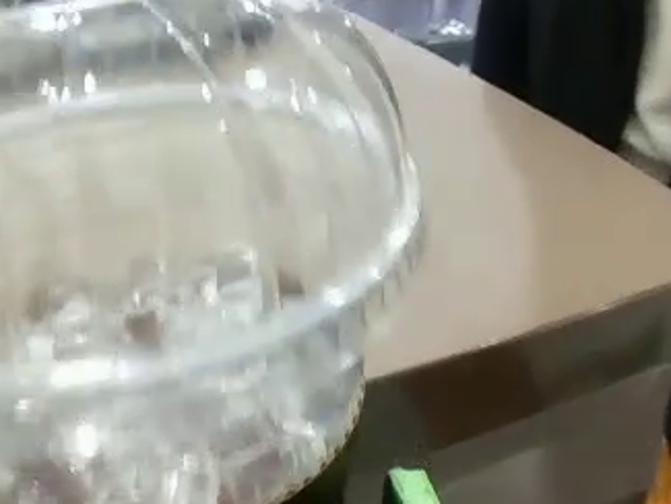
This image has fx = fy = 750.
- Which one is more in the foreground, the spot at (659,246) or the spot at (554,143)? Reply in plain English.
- It looks like the spot at (659,246) is nearer.
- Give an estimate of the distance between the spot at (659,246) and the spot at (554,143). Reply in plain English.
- 0.133 m or so.
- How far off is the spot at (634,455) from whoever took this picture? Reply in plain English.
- Estimated at 0.255 m.
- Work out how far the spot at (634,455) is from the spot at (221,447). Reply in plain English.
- Just about 0.211 m.
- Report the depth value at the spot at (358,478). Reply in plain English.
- Close to 0.249 m.
